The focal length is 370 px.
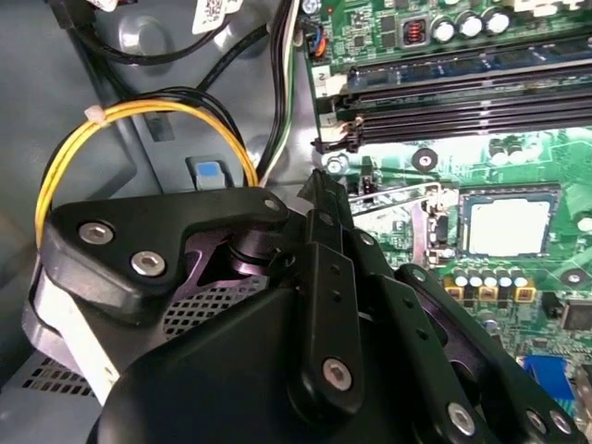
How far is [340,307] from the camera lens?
82mm

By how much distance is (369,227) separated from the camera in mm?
204

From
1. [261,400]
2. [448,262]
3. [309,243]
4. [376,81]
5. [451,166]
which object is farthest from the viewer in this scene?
[448,262]

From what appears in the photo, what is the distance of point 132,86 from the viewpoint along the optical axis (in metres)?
0.198

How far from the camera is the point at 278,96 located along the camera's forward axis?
0.555 feet

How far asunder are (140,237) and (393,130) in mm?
125

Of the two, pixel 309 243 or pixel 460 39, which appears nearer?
pixel 309 243

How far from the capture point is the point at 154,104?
12.8cm

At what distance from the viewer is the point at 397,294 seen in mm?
99

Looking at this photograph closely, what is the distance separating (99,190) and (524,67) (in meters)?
0.191

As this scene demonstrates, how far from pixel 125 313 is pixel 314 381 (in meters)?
0.038

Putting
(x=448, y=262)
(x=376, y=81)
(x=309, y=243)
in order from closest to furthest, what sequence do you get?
(x=309, y=243) < (x=376, y=81) < (x=448, y=262)

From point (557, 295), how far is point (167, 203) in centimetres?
21.5

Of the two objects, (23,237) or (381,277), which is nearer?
(381,277)

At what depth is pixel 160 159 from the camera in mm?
221

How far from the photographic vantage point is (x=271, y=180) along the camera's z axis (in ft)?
0.692

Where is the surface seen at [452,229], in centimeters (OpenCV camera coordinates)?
(8.2, 0.6, 19.0)

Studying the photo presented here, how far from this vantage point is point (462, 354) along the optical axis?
0.102 m

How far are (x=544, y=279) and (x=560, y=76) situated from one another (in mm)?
112

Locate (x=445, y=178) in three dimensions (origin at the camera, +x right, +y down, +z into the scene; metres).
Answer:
(0.073, -0.020, 0.178)

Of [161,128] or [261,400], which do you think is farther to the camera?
[161,128]

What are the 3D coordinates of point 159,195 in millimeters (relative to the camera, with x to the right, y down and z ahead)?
(-35, -6, 94)

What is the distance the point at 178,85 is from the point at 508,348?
0.836 feet
